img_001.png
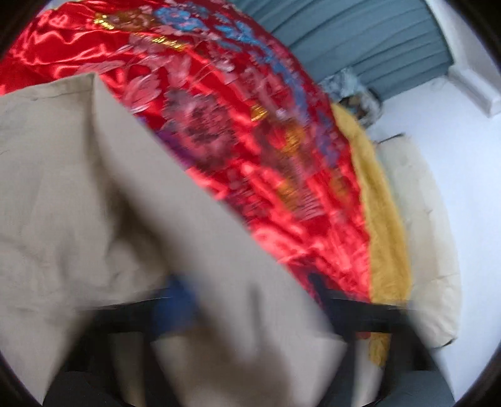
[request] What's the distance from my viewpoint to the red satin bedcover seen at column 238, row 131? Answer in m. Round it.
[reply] about 0.30 metres
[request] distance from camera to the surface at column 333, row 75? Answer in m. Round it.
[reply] about 1.55 metres
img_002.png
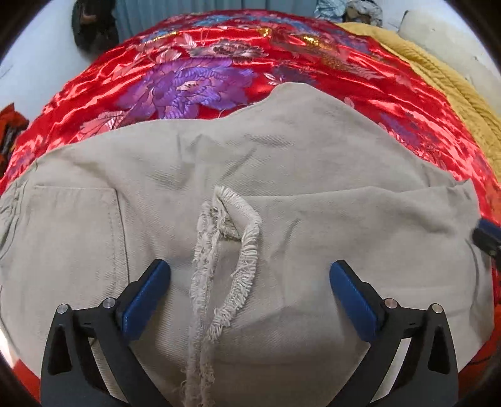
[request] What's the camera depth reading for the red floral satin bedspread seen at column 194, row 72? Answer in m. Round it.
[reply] about 0.20 metres
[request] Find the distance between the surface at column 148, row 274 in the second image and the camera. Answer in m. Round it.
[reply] about 0.08 metres
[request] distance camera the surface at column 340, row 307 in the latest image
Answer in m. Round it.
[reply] about 0.08 metres
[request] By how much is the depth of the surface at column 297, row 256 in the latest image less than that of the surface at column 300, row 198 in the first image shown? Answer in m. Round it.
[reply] 0.28 metres
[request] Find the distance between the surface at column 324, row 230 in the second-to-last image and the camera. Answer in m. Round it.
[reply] about 0.42 metres
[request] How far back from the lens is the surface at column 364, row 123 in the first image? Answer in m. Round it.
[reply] about 1.75 metres
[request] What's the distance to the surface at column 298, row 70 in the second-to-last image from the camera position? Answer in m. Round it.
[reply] about 0.90 metres
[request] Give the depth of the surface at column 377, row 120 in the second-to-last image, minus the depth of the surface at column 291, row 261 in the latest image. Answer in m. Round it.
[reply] 1.62 metres
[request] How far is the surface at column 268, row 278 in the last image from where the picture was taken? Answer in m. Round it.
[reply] about 0.09 metres
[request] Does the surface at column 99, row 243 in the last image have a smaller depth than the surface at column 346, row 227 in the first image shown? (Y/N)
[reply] Y
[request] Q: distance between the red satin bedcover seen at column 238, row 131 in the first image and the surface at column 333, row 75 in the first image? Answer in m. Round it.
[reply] about 2.01 metres
